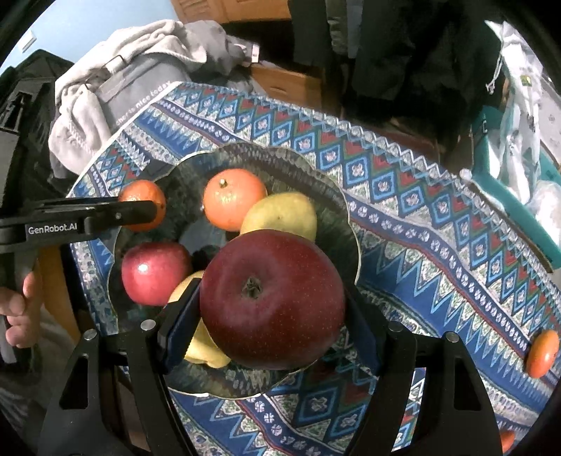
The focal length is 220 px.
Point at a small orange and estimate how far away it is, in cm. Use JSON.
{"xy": [230, 193], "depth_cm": 19.3}
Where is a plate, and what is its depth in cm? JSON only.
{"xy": [283, 171], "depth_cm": 20.8}
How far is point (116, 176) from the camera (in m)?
0.32
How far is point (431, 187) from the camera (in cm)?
18.4
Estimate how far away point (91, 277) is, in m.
0.22
